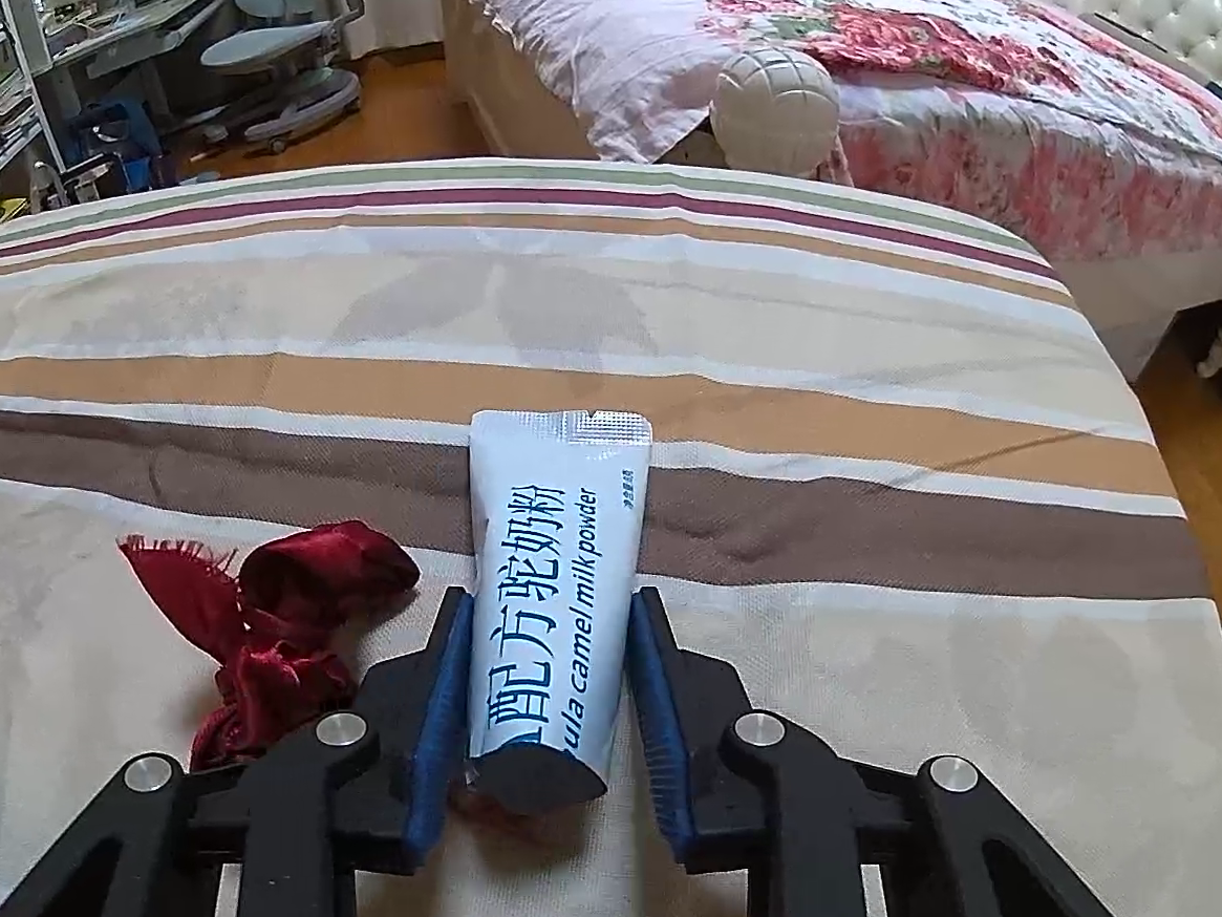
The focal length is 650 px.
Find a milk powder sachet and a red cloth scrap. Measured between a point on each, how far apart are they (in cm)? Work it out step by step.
Milk powder sachet: pixel (553, 601), depth ≈ 10.7 cm
Red cloth scrap: pixel (280, 622), depth ≈ 10.5 cm
Offset across the image ≈ 4.9 cm
Depth offset = 10.7 - 10.5 = 0.2 cm
Total distance = √(offset across the image² + depth offset²) = √(4.9² + 0.2²) = 4.9 cm
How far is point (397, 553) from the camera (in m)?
0.13
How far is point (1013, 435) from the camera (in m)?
0.16
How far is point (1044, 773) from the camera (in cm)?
9.7
